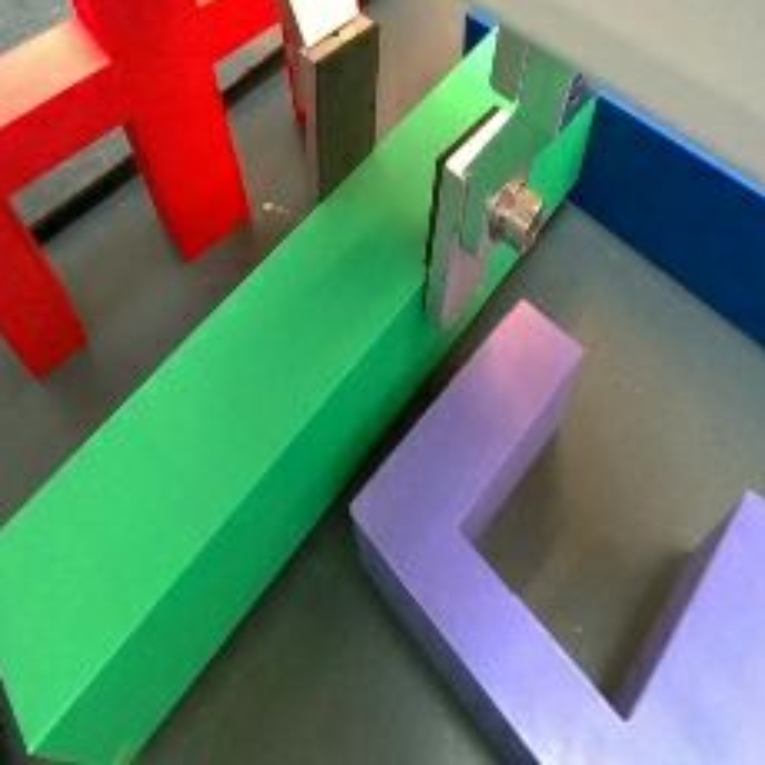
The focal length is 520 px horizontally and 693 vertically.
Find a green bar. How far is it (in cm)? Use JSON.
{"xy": [118, 587], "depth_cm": 11.5}
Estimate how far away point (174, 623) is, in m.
0.123
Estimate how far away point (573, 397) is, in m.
0.166
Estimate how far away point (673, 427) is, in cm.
15.8
